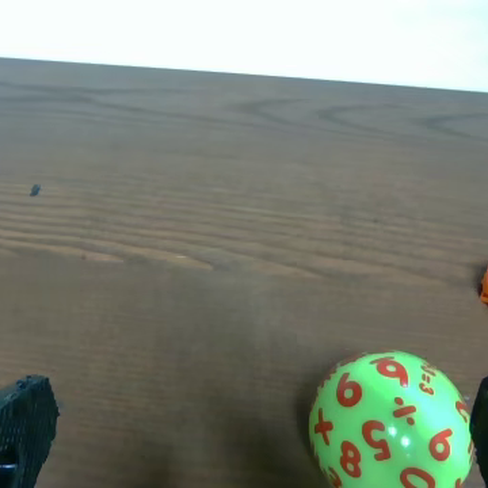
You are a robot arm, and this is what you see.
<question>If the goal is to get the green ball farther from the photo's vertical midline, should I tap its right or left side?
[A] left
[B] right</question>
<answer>A</answer>
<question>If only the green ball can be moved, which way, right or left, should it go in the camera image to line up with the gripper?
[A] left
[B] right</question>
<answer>A</answer>
